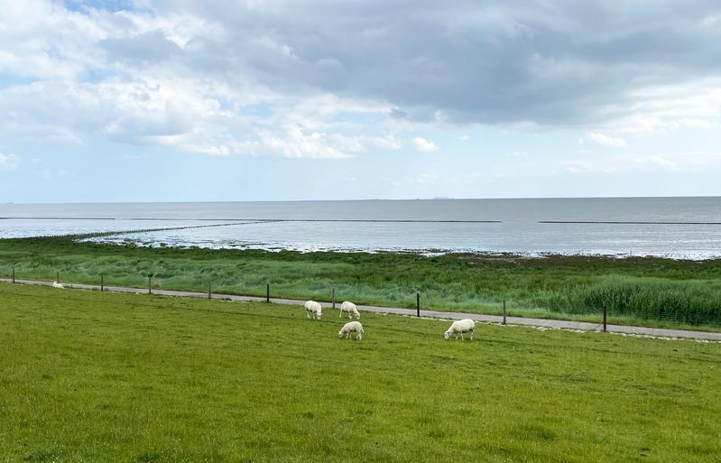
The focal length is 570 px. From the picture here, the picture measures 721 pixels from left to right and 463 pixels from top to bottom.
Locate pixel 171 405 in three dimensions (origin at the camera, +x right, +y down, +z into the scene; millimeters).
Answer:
(-4498, 4134, 13562)

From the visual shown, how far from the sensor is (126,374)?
1644cm

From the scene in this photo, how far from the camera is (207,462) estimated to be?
33.7 feet

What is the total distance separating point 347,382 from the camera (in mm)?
16531

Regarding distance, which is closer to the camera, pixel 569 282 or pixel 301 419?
pixel 301 419

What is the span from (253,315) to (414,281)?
30.6m

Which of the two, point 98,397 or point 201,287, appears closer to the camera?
point 98,397

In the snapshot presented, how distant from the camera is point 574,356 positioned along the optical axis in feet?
72.6

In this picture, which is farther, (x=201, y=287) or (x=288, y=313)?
(x=201, y=287)

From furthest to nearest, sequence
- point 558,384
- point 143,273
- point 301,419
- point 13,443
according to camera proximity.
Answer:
point 143,273
point 558,384
point 301,419
point 13,443

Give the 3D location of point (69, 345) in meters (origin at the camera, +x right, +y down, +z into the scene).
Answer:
(-10.24, 4.00, 20.08)

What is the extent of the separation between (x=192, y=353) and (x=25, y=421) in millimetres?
7950

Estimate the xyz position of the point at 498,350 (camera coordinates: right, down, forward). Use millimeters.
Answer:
(5550, 4788, 22969)

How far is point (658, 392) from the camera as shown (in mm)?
16984

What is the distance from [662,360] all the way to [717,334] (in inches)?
423

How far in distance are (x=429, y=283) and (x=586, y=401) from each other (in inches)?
1605

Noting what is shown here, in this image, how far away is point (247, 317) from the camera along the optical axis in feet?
102

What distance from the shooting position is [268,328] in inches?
1054

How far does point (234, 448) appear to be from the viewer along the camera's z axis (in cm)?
1098

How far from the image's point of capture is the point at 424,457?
10797mm

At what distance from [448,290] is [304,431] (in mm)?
41286

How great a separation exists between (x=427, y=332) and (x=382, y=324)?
3.25 metres

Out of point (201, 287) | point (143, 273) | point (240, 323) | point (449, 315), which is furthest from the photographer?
point (143, 273)
